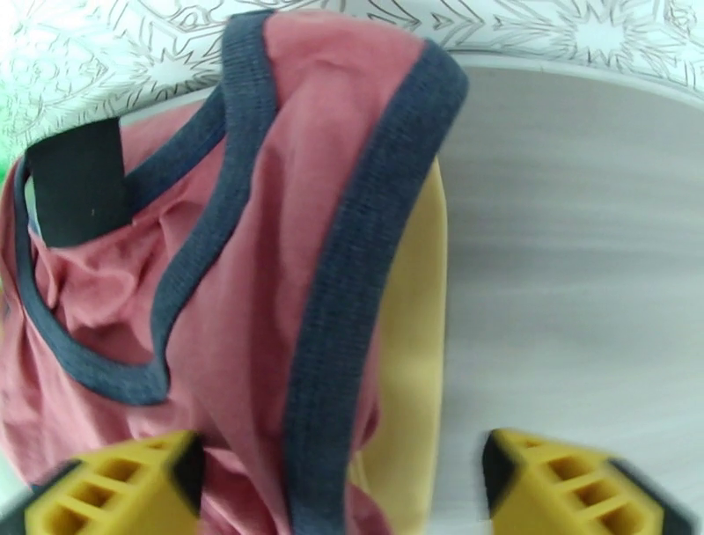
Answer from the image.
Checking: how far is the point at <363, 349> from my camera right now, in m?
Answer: approximately 0.073 metres
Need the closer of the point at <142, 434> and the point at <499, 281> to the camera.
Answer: the point at <142, 434>
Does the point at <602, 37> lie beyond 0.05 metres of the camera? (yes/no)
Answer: yes
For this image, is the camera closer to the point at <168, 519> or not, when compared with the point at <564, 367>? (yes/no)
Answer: yes
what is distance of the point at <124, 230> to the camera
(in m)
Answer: approximately 0.107 metres
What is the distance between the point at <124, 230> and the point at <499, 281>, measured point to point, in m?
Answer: approximately 0.135 metres
